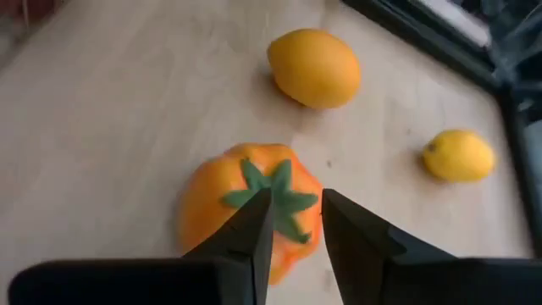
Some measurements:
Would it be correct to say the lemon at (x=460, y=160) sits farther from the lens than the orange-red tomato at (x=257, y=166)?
yes
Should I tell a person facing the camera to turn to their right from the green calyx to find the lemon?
no
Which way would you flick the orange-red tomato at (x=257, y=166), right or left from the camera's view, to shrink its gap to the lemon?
right
